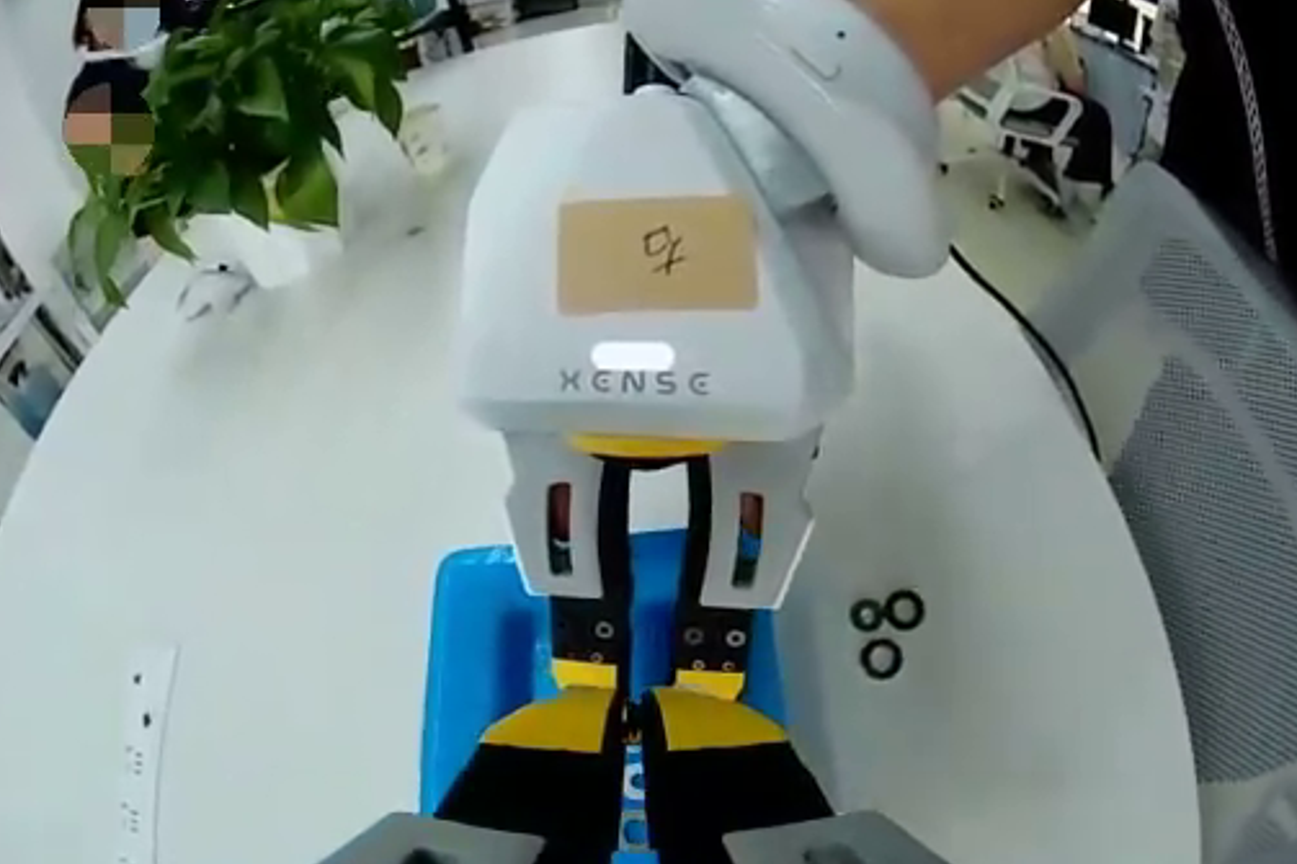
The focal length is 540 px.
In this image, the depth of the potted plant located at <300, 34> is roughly 29 cm.
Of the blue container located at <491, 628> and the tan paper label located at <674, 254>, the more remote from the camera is the blue container.
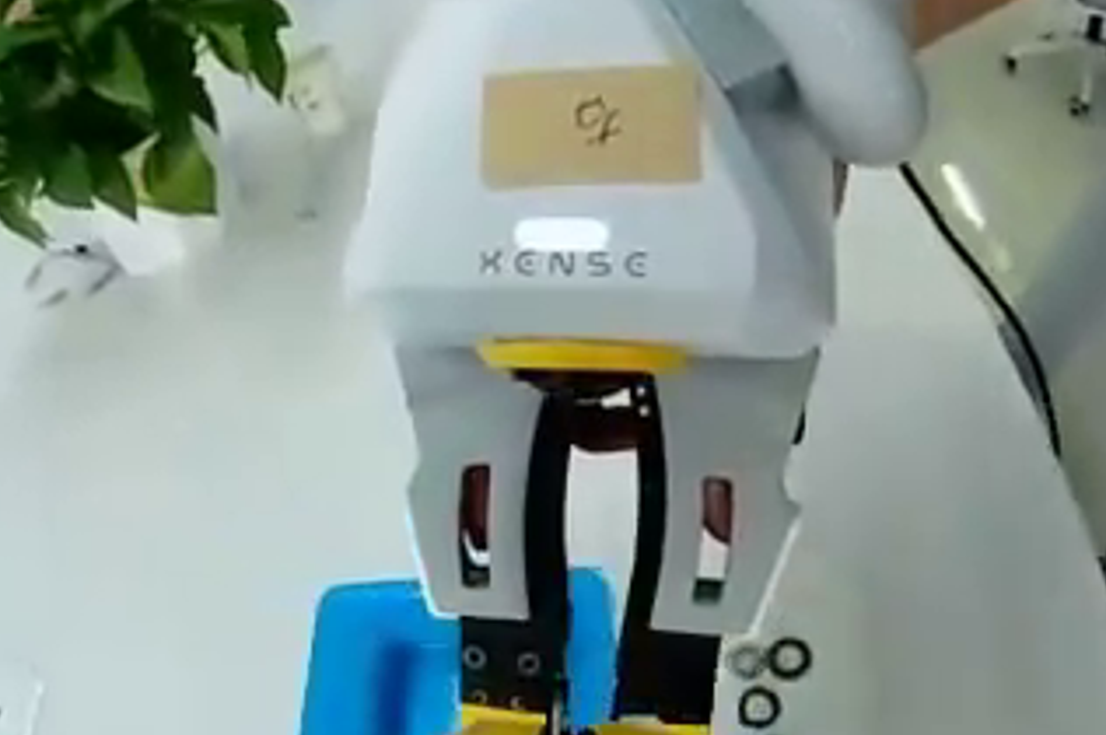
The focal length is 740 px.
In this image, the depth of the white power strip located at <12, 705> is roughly 33 cm.
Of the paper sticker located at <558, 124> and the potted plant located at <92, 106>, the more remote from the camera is the potted plant.
